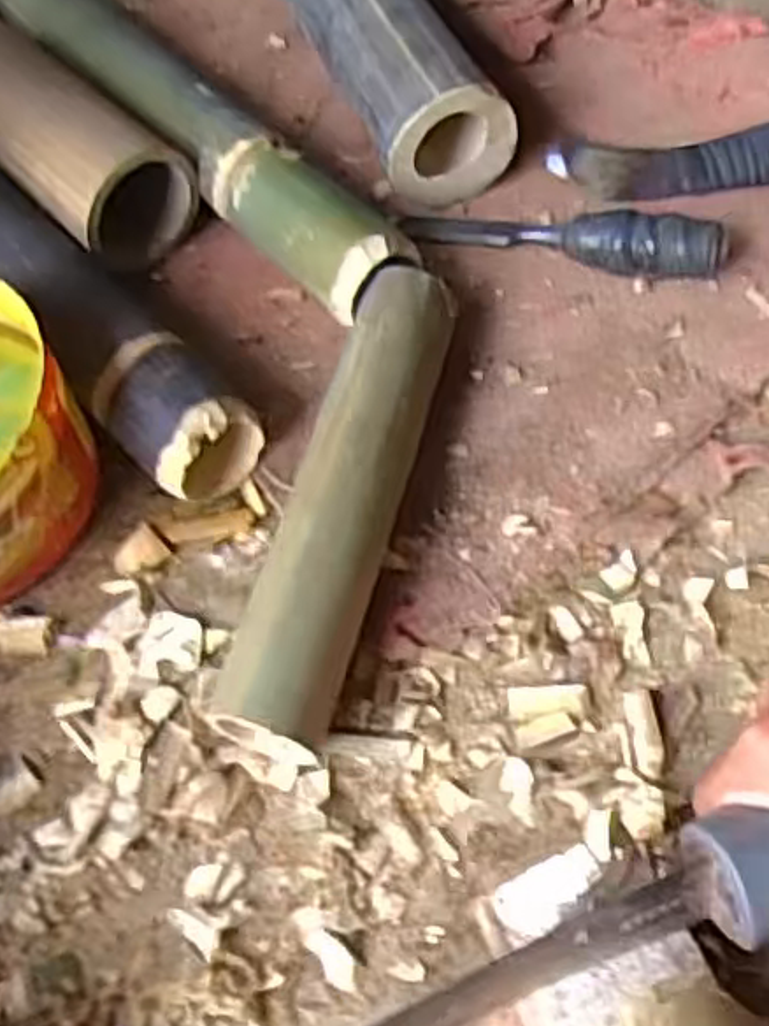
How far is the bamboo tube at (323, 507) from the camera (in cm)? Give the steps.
Endpoints: (430, 271), (257, 730)
Actual span ≈ 24.5 cm
Apparent span = √((430 - 257)² + (730 - 271)²) = 491 px
Focal length ≈ 1060 px
Distance from the camera = focal length · actual span / apparent span = 1060 · 24.5 / 491 = 52.9 cm
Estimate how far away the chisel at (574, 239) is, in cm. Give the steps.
Endpoints: (400, 225), (731, 251)
Actual span ≈ 19.6 cm
Apparent span = √((731 - 400)² + (251 - 225)²) = 332 px
Distance from the camera = focal length · actual span / apparent span = 1060 · 19.6 / 332 = 62.6 cm
